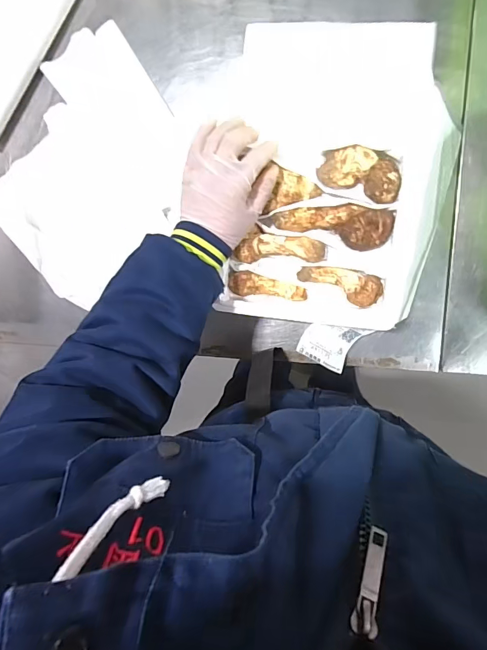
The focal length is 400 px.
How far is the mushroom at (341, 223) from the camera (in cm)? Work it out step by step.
Edges: (267, 216), (391, 235)
Actual span ≈ 14.6 cm
Span in the image = √((391 - 267)² + (235 - 216)²) = 125 px
Distance = focal length × actual span / span in the image = 400 × 14.6 / 125 = 46.7 cm
